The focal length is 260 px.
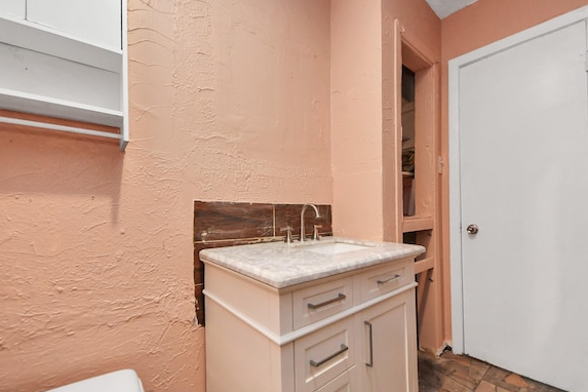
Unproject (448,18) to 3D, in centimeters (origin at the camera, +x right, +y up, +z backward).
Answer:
(121, 139, -207)

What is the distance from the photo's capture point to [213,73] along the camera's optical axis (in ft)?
4.06

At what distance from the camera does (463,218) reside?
6.33 ft

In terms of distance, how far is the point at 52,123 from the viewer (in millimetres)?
850

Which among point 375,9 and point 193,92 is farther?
point 375,9

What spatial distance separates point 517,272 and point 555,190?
0.55 metres

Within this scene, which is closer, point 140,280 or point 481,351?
point 140,280

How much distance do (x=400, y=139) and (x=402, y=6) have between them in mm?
861

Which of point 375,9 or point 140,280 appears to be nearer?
point 140,280

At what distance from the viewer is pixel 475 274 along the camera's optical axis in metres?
1.87

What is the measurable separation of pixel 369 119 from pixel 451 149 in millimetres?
837

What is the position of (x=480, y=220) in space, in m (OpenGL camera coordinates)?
(1.30, -0.17, -1.85)

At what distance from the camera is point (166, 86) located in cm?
109

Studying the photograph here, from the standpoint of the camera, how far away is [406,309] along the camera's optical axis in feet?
3.96

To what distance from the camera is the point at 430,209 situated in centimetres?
198

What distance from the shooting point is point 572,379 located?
1.51 meters

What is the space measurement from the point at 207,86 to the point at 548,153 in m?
1.99

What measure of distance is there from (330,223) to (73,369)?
55.5 inches

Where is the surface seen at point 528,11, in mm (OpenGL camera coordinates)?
(1494, 1176, -1703)

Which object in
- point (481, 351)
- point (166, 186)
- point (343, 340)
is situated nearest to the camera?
point (343, 340)

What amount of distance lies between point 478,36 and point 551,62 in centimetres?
50

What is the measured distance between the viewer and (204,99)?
1.21 meters

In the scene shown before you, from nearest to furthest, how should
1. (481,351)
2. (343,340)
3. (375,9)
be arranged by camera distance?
1. (343,340)
2. (375,9)
3. (481,351)
